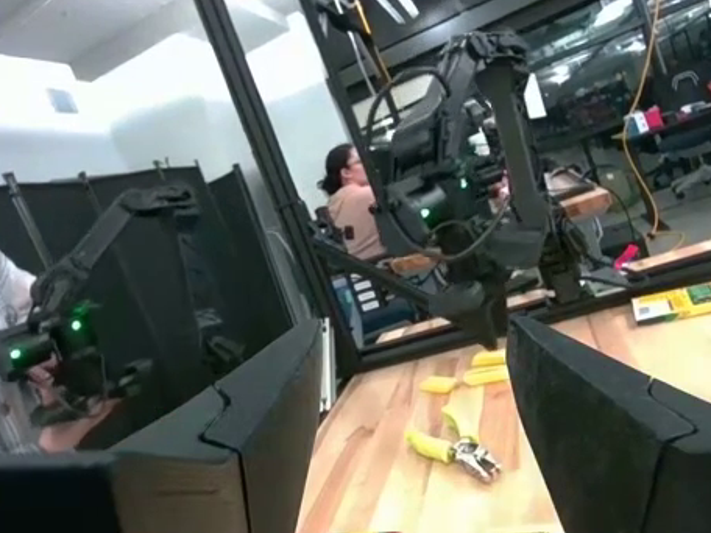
Q1. What's the camera's distance to the spot at pixel 99,119?
A1. roughly 387 centimetres

Q2. How much farther off is the spot at pixel 258,8 than the spot at pixel 463,395?
A2. roughly 270 centimetres

Q3. Let me know the depth of the spot at pixel 31,81.
A3. roughly 351 centimetres

